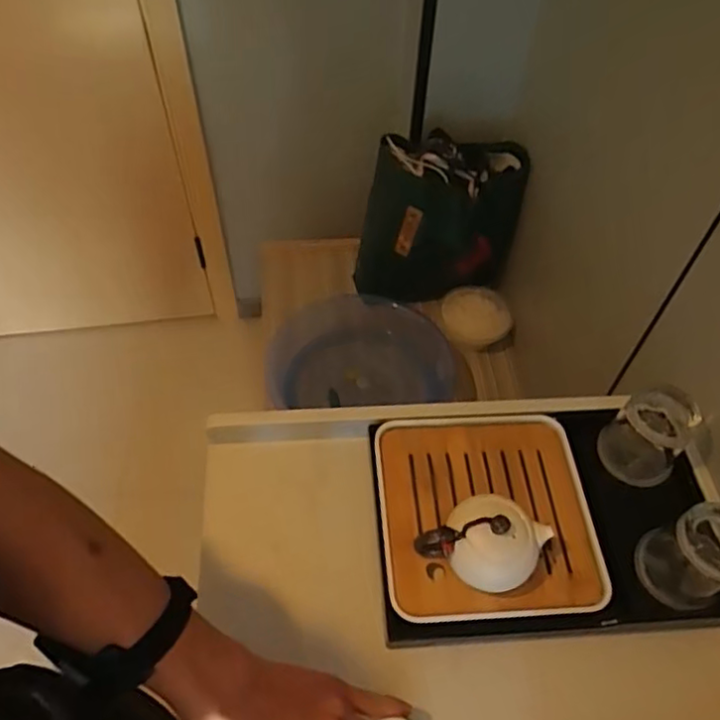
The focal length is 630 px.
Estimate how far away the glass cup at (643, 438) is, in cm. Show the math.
Edge pixels: (687, 396), (614, 477)
True size ≈ 11.1 cm
Size in the image = √((687 - 614)² + (477 - 396)²) = 109 px
Distance = focal length · true size / size in the image = 630 · 11.1 / 109 = 64.2 cm
